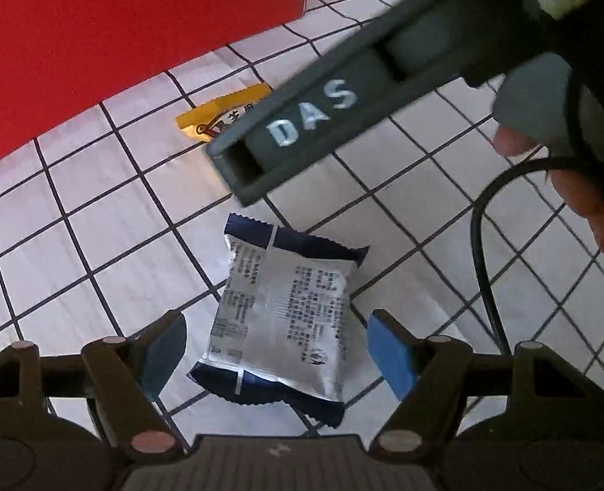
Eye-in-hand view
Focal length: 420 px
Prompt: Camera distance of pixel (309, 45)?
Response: Around 26.7 centimeters.

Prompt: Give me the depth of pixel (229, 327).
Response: Somewhere near 16.2 centimeters.

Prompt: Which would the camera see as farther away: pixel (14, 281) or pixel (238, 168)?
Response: That's pixel (14, 281).

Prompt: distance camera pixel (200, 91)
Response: 23.9 centimeters from the camera.

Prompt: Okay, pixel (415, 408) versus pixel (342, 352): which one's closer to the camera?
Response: Pixel (415, 408) is the nearer one.

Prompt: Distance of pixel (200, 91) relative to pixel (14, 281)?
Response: Best guess: 15.4 centimeters.

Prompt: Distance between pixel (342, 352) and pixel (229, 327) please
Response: They're about 4.7 centimeters apart.

